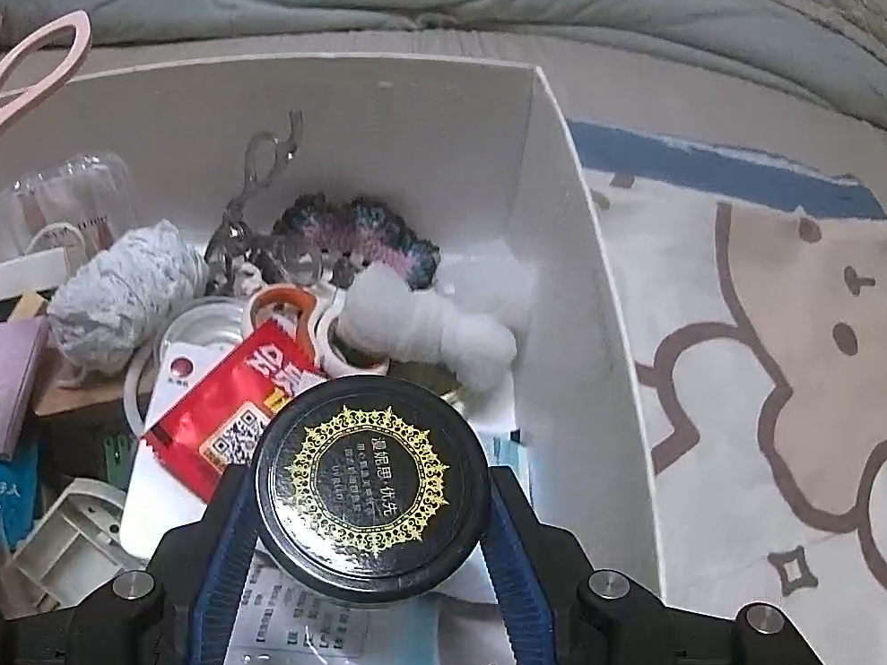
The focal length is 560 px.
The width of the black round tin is five centimetres.
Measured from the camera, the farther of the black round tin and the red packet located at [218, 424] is the red packet.
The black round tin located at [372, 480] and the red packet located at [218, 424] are nine centimetres apart.
